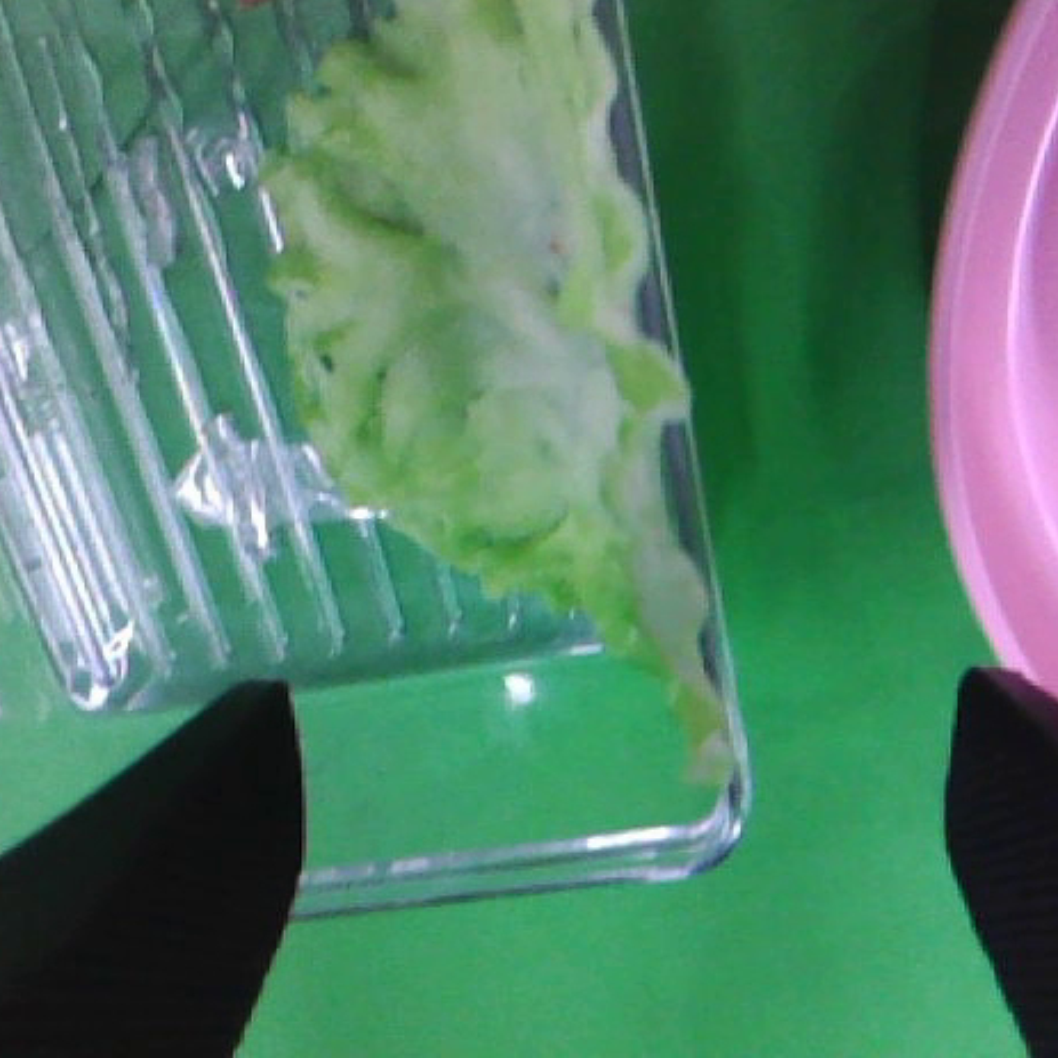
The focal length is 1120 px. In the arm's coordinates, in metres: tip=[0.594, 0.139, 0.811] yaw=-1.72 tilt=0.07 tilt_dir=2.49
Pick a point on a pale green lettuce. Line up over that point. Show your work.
Pale green lettuce: at (490, 401)
Going straight down, the gripper lands at: (628, 460)
Offset right in the image ≈ -0.022 m
Offset up in the image ≈ 0.013 m
Image right, in the arm's axes = (cos(yaw), sin(yaw)) = (cos(-1.72), sin(-1.72)) = (-0.149, -0.989)
Image up, in the arm's axes = (-sin(yaw), cos(yaw)) = (0.989, -0.149)
Move = offset right × image right + offset up × image up = -0.022 × (-0.149, -0.989) + 0.013 × (0.989, -0.149) = (0.016, 0.020) m
Goal = tip + move = (0.594, 0.139) + (0.016, 0.020) = (0.610, 0.159) m
Length of the move = √(0.016² + 0.020²) = 0.026 m
Lined up before moving (within 0.02 m)? 0.026 ≥ 0.02, so no
